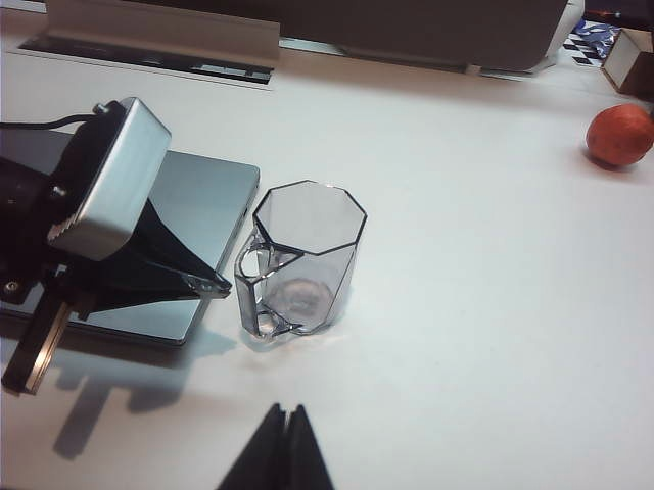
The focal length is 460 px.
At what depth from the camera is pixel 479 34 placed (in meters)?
0.72

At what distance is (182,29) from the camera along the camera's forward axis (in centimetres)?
72.6

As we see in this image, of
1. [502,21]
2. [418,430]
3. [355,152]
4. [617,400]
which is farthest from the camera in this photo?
[502,21]

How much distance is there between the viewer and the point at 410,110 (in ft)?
2.20

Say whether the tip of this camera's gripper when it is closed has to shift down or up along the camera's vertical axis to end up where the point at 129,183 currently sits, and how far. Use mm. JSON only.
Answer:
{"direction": "up", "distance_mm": 62}

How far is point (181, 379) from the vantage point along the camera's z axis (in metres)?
0.34

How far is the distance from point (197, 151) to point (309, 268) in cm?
29.2

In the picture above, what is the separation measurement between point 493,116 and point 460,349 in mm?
426

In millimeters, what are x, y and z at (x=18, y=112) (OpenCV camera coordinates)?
(-377, -157, 559)

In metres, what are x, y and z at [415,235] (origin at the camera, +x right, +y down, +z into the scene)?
(0.085, -0.008, 0.479)

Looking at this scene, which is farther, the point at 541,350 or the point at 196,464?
the point at 541,350

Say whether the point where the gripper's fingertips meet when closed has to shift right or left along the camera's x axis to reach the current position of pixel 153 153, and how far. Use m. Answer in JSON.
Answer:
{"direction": "left", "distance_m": 0.070}

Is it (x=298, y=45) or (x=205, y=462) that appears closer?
(x=205, y=462)

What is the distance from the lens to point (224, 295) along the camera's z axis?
306 mm

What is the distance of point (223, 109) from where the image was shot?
615mm

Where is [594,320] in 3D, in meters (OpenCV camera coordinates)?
(0.237, 0.070, 0.423)

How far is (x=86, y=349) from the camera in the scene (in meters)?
0.35

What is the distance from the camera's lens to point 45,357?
0.23 meters

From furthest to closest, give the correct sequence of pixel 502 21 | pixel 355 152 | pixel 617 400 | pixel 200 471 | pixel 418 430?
pixel 502 21 > pixel 355 152 > pixel 617 400 > pixel 418 430 > pixel 200 471

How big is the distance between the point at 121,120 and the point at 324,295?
0.20 metres

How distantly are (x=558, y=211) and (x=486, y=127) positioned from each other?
18.5 centimetres

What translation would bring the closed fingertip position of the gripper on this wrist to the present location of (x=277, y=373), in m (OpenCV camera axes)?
(-0.033, 0.061, 0.254)

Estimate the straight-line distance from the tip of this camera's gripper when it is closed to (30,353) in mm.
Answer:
196

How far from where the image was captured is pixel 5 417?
305 millimetres

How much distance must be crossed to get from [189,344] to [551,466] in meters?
0.28

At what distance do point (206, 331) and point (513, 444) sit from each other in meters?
0.24
